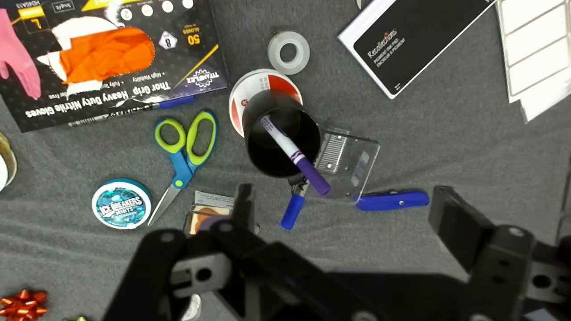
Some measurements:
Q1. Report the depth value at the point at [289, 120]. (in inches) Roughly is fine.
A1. 16 inches

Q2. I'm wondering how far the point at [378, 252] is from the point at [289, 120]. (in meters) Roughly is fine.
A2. 0.35 meters

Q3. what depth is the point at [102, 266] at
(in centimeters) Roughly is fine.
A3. 54 centimeters

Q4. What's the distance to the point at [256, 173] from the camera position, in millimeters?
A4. 515 millimeters

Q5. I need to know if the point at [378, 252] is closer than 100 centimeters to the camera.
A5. yes

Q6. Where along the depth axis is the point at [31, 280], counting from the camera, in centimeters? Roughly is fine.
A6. 53 centimeters

